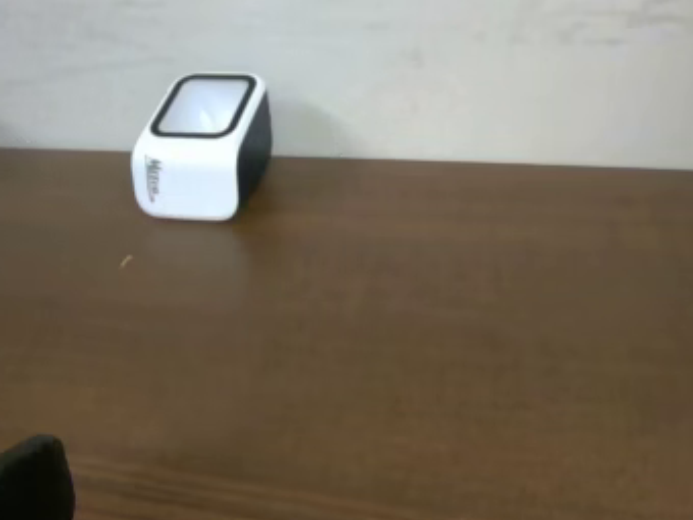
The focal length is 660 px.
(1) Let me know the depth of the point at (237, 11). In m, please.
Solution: Close to 0.598 m.
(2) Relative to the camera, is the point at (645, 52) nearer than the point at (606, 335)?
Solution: No.
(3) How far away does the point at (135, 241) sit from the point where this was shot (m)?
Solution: Approximately 0.531 m.
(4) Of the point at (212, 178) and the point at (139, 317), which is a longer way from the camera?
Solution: Farther: the point at (212, 178)
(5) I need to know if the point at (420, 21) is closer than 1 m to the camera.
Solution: Yes.
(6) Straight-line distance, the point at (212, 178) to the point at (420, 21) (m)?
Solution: It's about 0.224 m.
